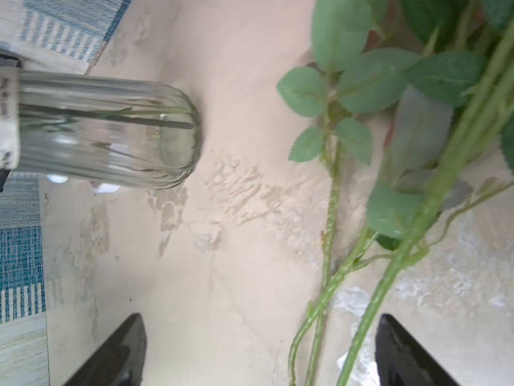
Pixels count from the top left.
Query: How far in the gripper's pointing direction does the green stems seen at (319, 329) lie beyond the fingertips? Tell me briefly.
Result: Roughly 7.0 cm ahead of the tips.
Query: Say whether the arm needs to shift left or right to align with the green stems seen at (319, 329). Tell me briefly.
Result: Should be right.
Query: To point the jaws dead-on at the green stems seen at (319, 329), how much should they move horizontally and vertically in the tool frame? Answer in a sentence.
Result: Go 3.4 cm to the right and 9.2 cm down.
